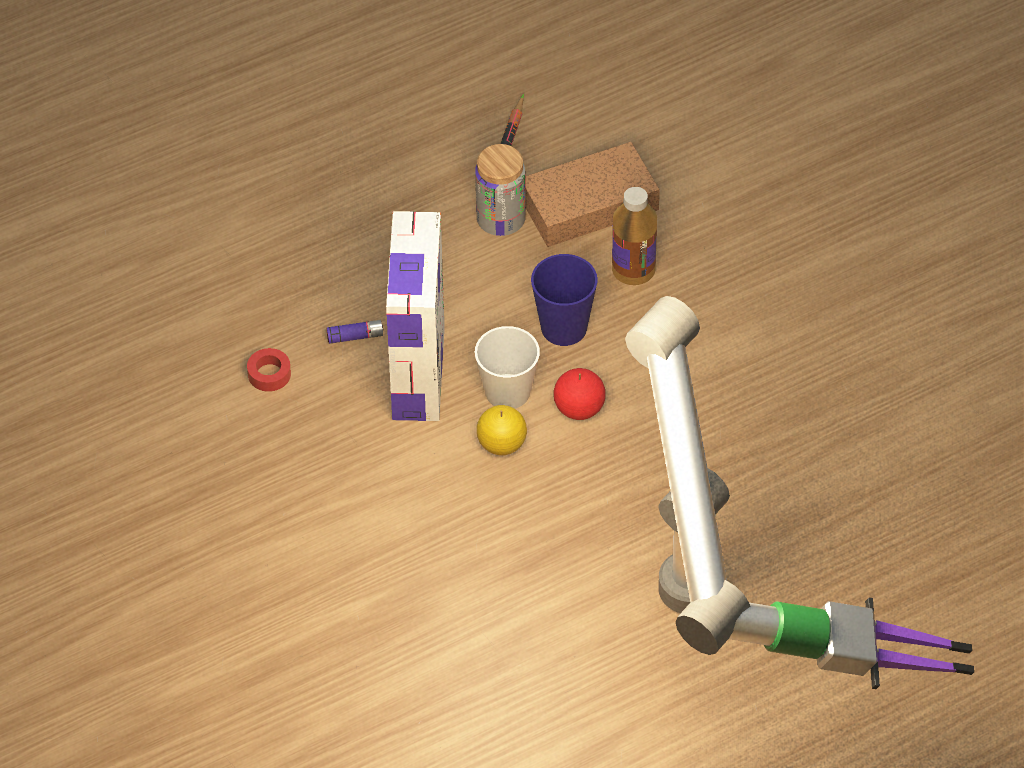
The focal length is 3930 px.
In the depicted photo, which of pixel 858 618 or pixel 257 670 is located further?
pixel 257 670

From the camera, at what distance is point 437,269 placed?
4.779m

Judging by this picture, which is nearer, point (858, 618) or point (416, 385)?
point (858, 618)

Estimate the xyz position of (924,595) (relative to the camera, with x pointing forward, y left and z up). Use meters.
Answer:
(4.752, -0.499, -0.256)

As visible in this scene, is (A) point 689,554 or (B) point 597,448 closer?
(A) point 689,554

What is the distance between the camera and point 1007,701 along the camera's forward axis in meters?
4.658

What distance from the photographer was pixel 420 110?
523.4 cm

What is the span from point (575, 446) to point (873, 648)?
0.641 m

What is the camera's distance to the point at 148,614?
15.563 ft

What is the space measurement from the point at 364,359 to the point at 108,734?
2.068ft

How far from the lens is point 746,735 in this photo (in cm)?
463.2

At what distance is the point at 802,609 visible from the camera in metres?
4.368

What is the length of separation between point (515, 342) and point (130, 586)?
0.574 m

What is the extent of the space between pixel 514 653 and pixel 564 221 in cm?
64.4

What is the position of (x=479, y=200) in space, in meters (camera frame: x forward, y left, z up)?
(5.061, 0.042, 0.237)

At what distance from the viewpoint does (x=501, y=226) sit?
5.079m

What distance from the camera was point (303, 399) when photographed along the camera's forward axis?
4.941m
